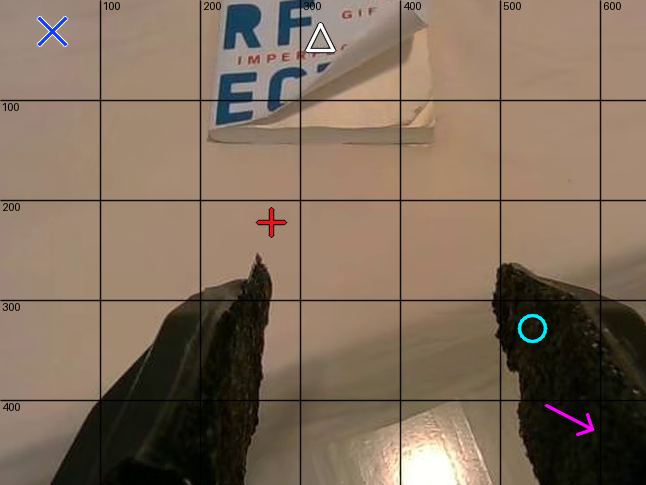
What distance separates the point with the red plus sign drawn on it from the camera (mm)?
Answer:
248 millimeters.
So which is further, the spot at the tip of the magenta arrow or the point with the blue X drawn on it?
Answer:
The point with the blue X drawn on it.
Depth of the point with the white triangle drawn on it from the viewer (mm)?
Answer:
268 millimeters.
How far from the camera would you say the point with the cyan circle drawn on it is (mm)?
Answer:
91 millimeters.
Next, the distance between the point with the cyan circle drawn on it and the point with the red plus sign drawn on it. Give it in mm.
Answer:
169 millimeters.
